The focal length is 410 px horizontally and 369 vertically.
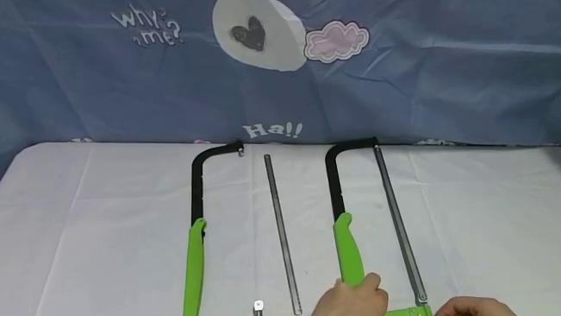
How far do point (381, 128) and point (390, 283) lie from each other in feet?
0.926

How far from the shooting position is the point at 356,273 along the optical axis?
54.4cm

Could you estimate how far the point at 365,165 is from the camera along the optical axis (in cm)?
69.5

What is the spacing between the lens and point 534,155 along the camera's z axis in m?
0.712

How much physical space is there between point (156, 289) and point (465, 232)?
0.445 metres

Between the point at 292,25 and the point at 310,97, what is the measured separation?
0.141 meters

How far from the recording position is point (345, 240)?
1.918ft

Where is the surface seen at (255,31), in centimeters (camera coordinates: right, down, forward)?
(-3.0, -17.5, 53.5)

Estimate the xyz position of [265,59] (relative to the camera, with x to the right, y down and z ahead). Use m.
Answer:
(-0.018, -0.145, 0.563)

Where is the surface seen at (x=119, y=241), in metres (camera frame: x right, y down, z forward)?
(-0.223, 0.130, 0.586)

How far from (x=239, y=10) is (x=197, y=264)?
0.362 m

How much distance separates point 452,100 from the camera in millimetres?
632

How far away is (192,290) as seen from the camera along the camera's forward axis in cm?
52.9

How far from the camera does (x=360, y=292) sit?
0.447 meters

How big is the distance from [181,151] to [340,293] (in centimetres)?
40.4

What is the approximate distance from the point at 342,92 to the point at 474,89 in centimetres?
20.9

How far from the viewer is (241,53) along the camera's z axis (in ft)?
1.849

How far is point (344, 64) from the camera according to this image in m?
0.555
